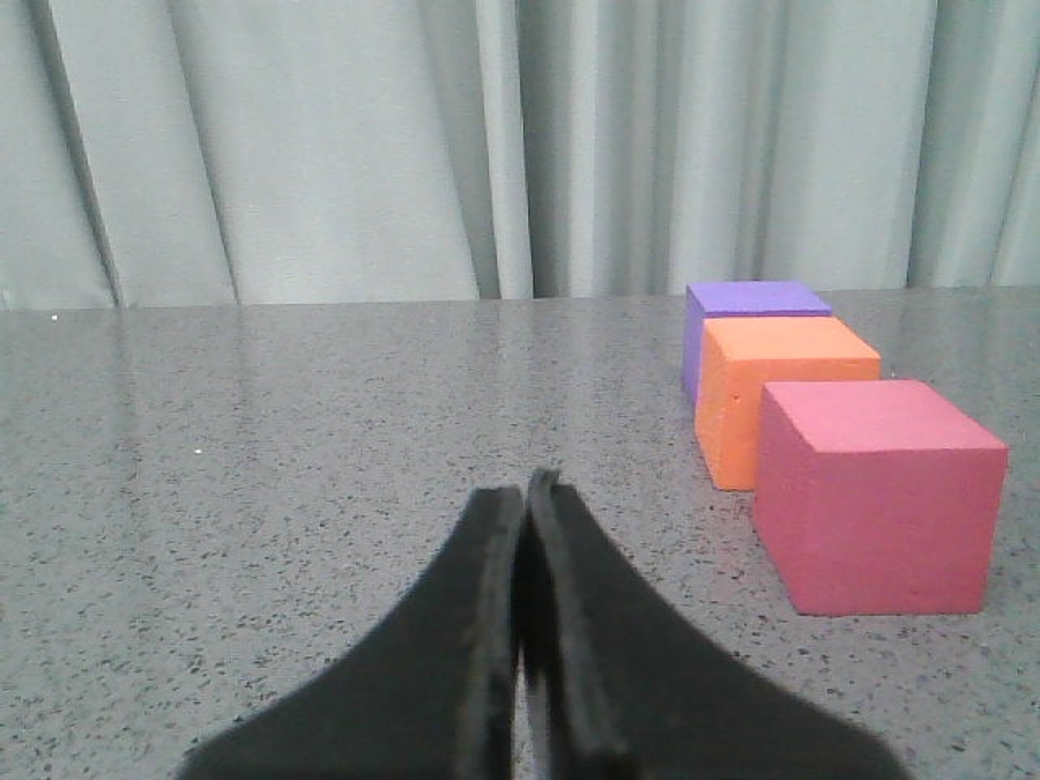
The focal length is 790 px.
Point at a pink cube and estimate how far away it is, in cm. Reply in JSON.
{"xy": [879, 478], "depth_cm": 24.4}
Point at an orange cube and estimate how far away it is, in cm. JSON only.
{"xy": [749, 350], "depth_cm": 33.5}
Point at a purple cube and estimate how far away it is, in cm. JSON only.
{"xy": [709, 299], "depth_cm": 41.6}
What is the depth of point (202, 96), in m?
0.615
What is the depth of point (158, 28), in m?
0.585
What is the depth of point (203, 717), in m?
0.227
